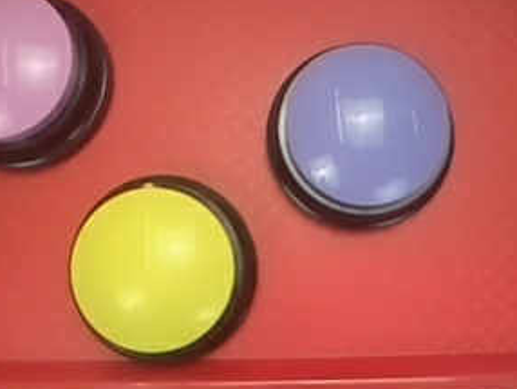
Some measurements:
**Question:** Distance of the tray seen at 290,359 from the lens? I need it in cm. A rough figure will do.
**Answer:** 29 cm.

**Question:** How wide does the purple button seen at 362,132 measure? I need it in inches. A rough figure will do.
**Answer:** 3 in.

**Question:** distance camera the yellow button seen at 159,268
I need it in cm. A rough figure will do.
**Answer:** 25 cm.

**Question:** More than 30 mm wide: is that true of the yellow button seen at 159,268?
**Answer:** Yes.

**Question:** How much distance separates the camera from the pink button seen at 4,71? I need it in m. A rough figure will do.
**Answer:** 0.26 m.

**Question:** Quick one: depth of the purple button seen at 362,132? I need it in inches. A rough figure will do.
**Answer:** 10 in.

